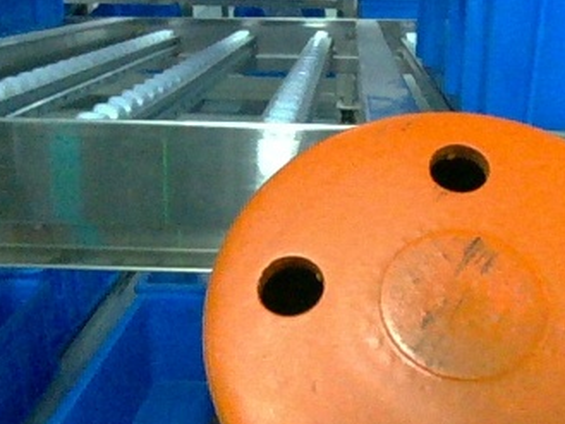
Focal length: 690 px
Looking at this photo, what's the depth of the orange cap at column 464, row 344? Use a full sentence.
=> Measured from the camera, the orange cap at column 464, row 344 is 2.4 in away.
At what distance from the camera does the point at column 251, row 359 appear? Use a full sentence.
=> The distance between the lens and the point at column 251, row 359 is 2.6 in.
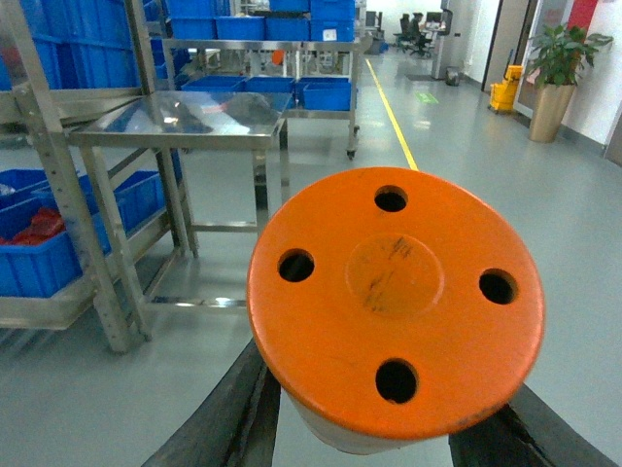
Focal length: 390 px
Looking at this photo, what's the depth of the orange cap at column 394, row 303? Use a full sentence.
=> Measured from the camera, the orange cap at column 394, row 303 is 2.5 in away.
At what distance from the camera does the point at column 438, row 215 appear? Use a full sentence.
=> The distance between the lens and the point at column 438, row 215 is 2.6 in.
